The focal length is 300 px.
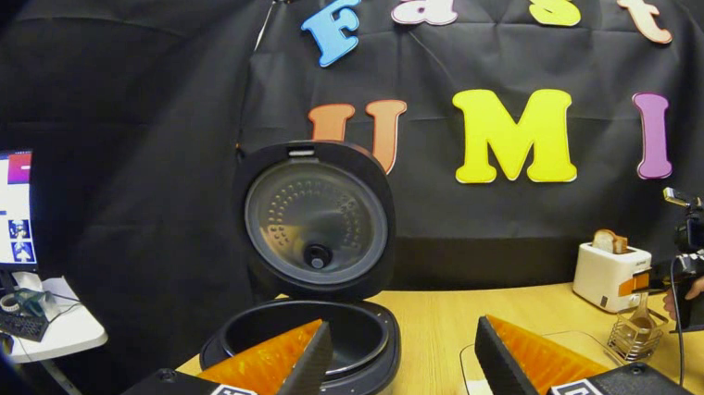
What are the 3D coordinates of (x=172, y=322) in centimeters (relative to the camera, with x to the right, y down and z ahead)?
(-58.3, 42.6, 71.2)

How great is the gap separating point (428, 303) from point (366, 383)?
522mm

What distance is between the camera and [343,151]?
1.072ft

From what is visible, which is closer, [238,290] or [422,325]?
[422,325]

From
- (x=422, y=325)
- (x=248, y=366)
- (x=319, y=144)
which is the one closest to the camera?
(x=248, y=366)

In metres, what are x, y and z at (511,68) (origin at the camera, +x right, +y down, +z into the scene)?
(0.437, -0.427, 0.671)

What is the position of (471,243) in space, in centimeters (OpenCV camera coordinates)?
(32.4, 14.6, 74.8)

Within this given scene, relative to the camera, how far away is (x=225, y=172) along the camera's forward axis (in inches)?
37.21

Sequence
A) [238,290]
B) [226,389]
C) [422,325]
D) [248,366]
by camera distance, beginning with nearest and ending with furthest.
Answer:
[226,389] → [248,366] → [422,325] → [238,290]

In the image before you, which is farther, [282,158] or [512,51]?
[512,51]

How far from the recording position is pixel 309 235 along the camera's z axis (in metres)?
0.383

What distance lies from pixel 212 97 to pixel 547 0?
1.184m

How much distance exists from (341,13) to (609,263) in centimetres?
124.6

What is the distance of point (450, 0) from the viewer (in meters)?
0.735

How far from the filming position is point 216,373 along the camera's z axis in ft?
0.279

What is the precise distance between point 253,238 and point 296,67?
849 millimetres

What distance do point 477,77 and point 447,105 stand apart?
13.5 centimetres

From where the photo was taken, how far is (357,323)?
1.138 ft

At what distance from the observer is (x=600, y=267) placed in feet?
1.558

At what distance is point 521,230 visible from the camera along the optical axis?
69.6cm

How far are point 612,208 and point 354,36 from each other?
3.449ft

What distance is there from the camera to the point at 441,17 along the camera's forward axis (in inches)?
29.81
